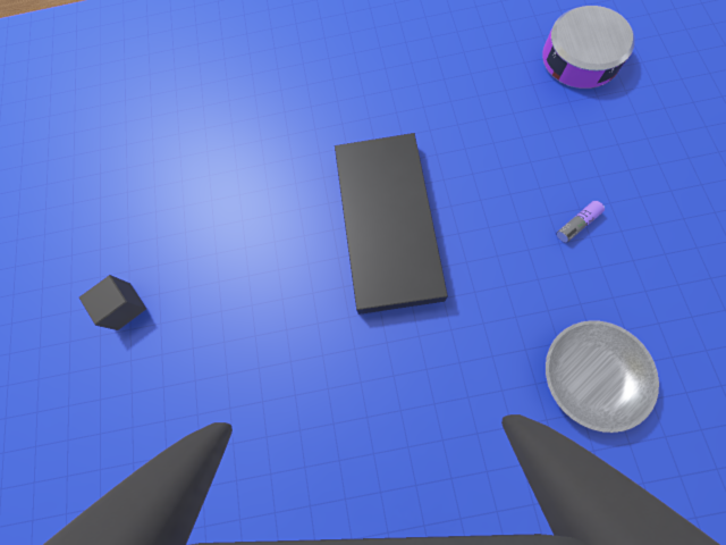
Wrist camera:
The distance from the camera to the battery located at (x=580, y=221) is 0.396 m.
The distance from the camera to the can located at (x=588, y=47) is 0.427 m.
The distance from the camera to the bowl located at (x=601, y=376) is 0.365 m.
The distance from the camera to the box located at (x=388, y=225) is 0.398 m.
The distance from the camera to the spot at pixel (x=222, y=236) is 0.433 m.
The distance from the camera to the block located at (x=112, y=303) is 0.382 m.
